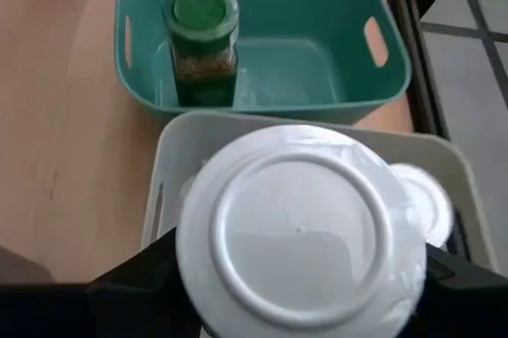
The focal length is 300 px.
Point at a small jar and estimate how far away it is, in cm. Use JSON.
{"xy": [201, 20], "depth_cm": 17.2}
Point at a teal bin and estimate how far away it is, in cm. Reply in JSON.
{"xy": [312, 76], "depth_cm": 31.0}
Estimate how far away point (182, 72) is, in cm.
19.4
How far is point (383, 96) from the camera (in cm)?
23.6
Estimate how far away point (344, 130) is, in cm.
19.4
